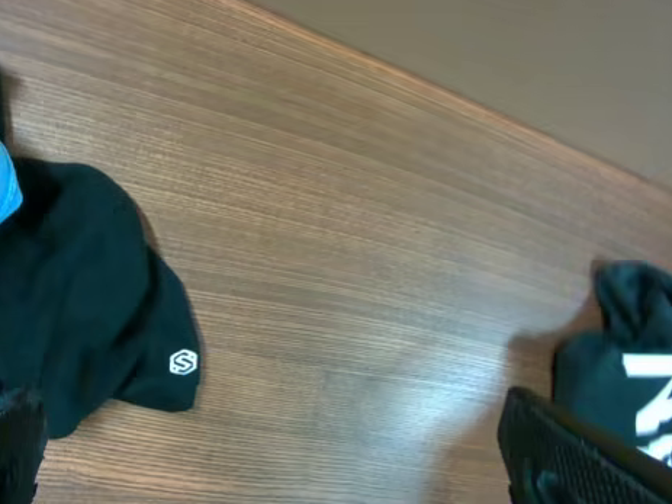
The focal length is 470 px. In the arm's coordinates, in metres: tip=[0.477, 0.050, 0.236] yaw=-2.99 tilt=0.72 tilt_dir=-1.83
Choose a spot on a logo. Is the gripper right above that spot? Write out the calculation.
Logo: pixel (183, 359)
Going straight down, the gripper lands at: (157, 357)
Error right in the image ≈ 0.017 m
Error up in the image ≈ -0.002 m
Image right, in the arm's axes = (cos(yaw), sin(yaw)) = (cos(-2.99), sin(-2.99)) = (-0.989, -0.151)
Image up, in the arm's axes = (-sin(yaw), cos(yaw)) = (0.151, -0.989)
Move = error right × image right + error up × image up = 0.017 × (-0.989, -0.151) + (-0.002) × (0.151, -0.989) = (-0.017, -0.001) m
New position = tip + move = (0.477, 0.050) + (-0.017, -0.001) = (0.460, 0.049) m
Distance to move = √((-0.017)² + (-0.001)²) = 0.017 m
Lined up (within 0.02 m)? 0.017 < 0.02, so yes
